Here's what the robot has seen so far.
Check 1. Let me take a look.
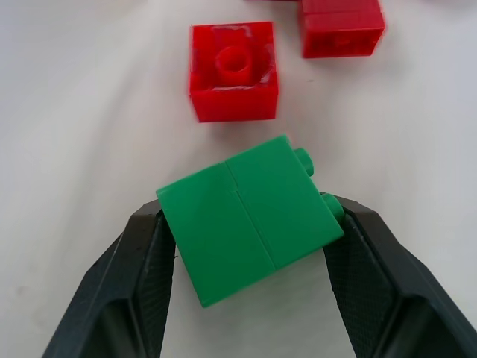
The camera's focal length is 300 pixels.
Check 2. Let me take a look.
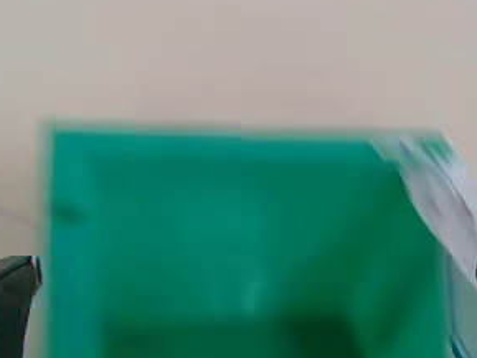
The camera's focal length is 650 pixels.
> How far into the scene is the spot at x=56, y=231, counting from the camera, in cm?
15.2 cm
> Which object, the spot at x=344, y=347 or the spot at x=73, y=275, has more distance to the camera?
The spot at x=344, y=347
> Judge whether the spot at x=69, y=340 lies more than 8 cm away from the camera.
Yes
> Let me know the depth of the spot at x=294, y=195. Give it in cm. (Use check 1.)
8.1 cm
